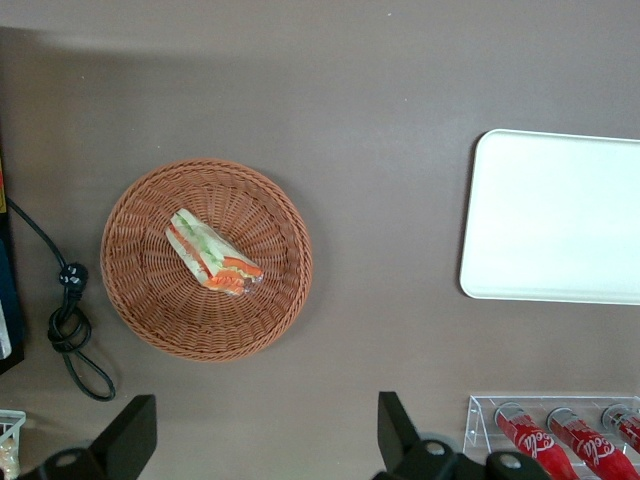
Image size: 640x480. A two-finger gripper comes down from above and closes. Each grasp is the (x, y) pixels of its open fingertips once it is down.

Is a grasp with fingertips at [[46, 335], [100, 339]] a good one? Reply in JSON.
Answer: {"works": true}

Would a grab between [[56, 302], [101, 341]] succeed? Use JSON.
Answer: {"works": true}

